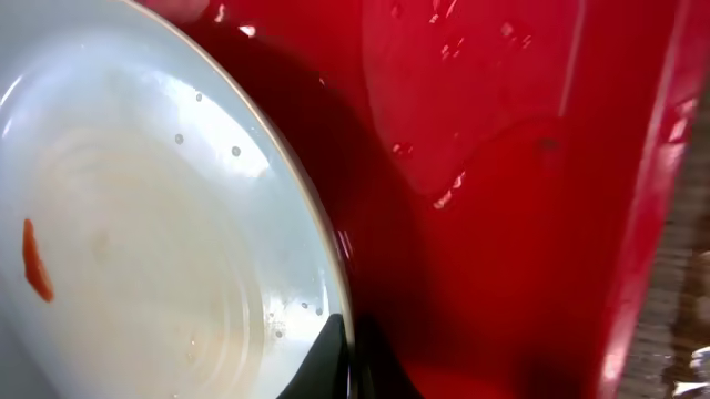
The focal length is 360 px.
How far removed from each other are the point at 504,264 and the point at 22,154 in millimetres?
161

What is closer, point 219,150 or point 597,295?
point 597,295

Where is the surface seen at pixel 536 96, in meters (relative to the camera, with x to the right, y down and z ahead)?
(0.040, -0.022, 0.077)

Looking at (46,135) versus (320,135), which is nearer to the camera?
(320,135)

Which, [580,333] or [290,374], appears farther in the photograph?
[290,374]

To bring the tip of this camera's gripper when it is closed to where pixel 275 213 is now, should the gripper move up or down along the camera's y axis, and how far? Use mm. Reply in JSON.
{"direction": "up", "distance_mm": 31}

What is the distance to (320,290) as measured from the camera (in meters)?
0.098

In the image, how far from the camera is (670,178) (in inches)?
2.84

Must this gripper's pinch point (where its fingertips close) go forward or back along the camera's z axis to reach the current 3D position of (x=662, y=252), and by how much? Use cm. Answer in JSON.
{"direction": "back", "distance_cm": 2.0}

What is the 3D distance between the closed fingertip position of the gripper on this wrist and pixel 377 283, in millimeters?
14

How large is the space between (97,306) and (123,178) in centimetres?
5.1

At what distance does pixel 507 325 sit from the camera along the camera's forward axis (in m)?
0.087

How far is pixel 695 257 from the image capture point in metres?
0.073

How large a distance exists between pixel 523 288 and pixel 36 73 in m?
0.161

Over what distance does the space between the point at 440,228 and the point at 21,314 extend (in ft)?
0.552

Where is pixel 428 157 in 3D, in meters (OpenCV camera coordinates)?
(0.019, -0.010, 0.087)

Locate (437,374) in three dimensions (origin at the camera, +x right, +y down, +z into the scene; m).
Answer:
(0.023, 0.047, 0.096)

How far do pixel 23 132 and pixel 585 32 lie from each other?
17.1 centimetres

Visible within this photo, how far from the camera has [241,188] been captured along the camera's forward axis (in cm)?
10.0

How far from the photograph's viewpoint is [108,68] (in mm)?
107

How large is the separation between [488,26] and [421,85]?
19 mm

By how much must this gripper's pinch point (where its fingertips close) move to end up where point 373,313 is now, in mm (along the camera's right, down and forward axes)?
(6, -3, 4)

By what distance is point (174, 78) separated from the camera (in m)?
0.100

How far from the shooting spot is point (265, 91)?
3.84 inches

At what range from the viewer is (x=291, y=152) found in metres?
0.096
